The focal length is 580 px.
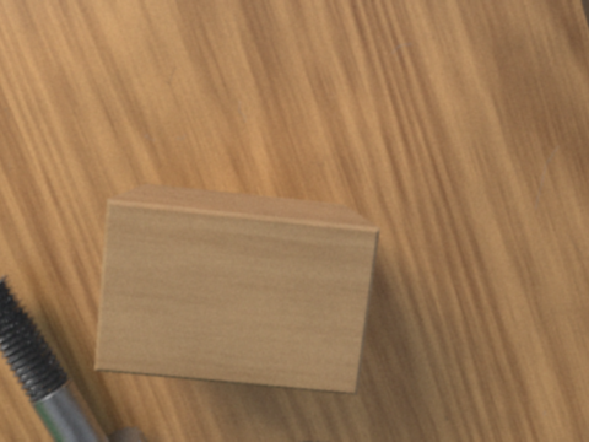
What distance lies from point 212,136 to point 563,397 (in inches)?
5.05

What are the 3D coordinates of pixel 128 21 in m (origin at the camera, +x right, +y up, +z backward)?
(-0.044, 0.053, -0.152)

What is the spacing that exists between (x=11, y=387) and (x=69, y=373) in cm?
1.7

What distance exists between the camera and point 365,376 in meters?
0.171

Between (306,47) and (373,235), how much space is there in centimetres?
6.5

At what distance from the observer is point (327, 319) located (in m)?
0.119

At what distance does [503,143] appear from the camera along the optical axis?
0.165 m

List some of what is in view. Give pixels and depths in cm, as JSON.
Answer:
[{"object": "bolt", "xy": [41, 370], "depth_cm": 14.4}, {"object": "block", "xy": [234, 289], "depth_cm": 11.6}]

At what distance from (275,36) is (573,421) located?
14.3 centimetres

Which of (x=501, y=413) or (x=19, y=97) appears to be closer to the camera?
(x=19, y=97)

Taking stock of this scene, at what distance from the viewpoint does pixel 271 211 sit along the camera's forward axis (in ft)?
0.408

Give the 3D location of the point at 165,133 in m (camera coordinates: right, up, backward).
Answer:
(-0.035, 0.024, -0.156)

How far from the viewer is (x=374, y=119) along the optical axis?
161 mm

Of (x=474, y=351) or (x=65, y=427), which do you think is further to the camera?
(x=474, y=351)

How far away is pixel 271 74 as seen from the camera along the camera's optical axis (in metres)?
0.157

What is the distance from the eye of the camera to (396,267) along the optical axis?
167 millimetres

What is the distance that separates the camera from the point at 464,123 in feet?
0.535
